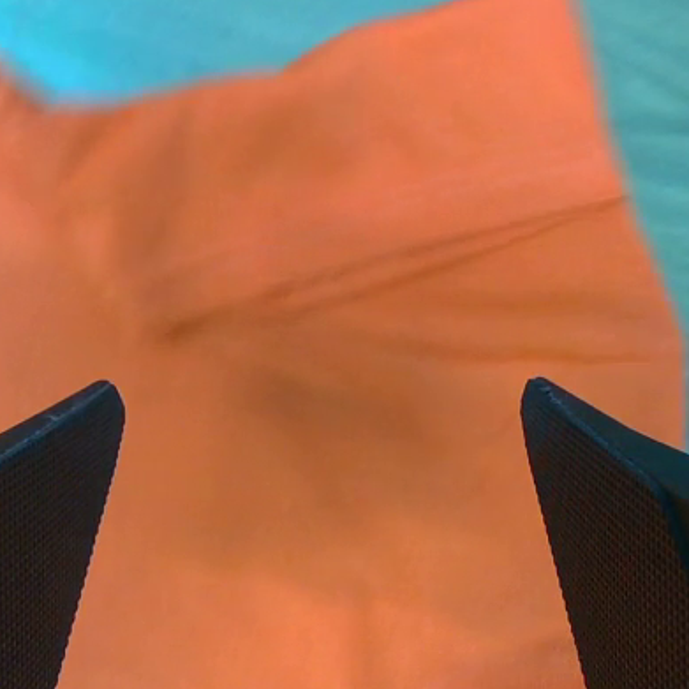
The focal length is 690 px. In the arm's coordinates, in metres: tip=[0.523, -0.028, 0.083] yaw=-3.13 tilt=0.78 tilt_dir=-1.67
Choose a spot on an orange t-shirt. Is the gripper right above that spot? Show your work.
Orange t-shirt: pixel (323, 261)
Going straight down, the gripper lands at: (301, 349)
Error right in the picture ≈ 0.007 m
Error up in the picture ≈ 0.027 m
Picture right, in the arm's axes = (cos(yaw), sin(yaw)) = (cos(-3.13), sin(-3.13)) = (-1.000, -0.012)
Picture up, in the arm's axes = (-sin(yaw), cos(yaw)) = (0.012, -1.000)
Move = error right · picture right + error up · picture up = 0.007 · (-1.000, -0.012) + 0.027 · (0.012, -1.000) = (-0.007, -0.027) m
Goal = tip + move = (0.523, -0.028) + (-0.007, -0.027) = (0.516, -0.055) m
Length of the move = √((-0.007)² + (-0.027)²) = 0.028 m
Lined up (within 0.02 m)? 0.028 ≥ 0.02, so no
